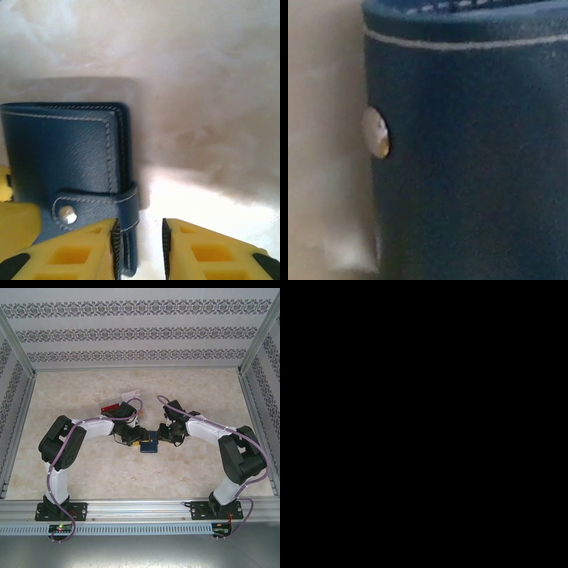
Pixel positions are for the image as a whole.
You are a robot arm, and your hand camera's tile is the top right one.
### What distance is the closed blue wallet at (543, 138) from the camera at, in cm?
About 7.2 cm.

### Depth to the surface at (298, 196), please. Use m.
About 0.079 m.

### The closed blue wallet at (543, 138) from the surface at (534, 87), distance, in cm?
About 0.8 cm.

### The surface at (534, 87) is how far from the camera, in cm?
About 6.7 cm.

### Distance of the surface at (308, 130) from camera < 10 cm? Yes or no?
Yes.

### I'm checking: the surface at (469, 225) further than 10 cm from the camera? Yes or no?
No.

